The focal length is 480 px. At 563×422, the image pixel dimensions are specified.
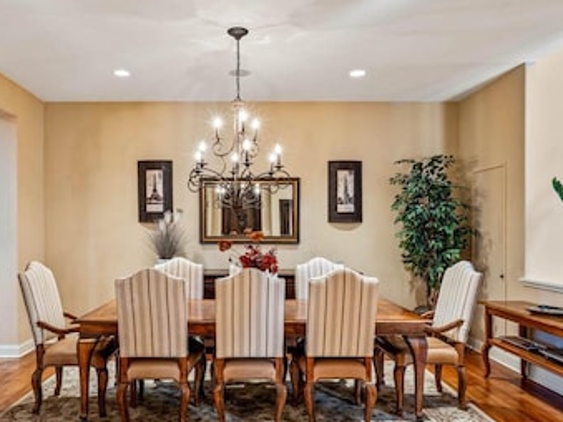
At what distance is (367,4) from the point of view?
325cm

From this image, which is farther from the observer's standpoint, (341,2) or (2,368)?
(2,368)

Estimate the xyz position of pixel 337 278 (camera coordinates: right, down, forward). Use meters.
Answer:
(0.33, 0.41, 2.94)

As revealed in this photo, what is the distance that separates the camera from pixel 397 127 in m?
5.86

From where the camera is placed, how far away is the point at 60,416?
10.4 feet

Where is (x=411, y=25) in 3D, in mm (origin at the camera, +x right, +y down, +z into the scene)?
(920, -1331, 3637)

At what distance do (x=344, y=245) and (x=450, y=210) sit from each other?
123 cm

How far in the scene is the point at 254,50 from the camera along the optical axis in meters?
4.03

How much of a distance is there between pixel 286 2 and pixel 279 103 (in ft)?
8.44

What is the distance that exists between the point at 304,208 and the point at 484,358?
8.09 ft

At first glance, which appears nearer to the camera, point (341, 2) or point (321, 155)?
point (341, 2)

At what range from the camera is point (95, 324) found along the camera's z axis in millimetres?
2993

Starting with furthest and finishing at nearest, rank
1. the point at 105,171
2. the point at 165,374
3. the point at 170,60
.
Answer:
the point at 105,171 → the point at 170,60 → the point at 165,374

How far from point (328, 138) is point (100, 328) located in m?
3.66

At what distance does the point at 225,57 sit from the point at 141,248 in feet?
8.21

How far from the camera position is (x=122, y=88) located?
505cm

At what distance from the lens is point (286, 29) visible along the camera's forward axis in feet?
11.8

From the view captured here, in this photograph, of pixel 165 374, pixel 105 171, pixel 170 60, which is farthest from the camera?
pixel 105 171

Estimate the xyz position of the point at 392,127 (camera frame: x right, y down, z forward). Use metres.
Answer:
(1.29, -0.98, 5.86)

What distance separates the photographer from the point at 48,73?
4.50 metres

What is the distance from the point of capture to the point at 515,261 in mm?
4697

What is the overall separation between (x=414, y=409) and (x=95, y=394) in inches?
95.8

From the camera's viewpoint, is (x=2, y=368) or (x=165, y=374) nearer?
(x=165, y=374)
